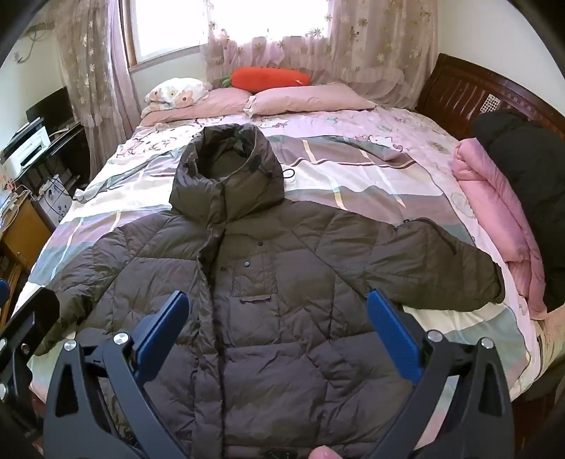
the spot at pixel (298, 49) depth estimate	1003 millimetres.
the spot at pixel (340, 69) camera depth	1085 millimetres.
the spot at pixel (390, 293)/the spot at pixel (382, 64) closer to camera	The spot at pixel (390, 293).
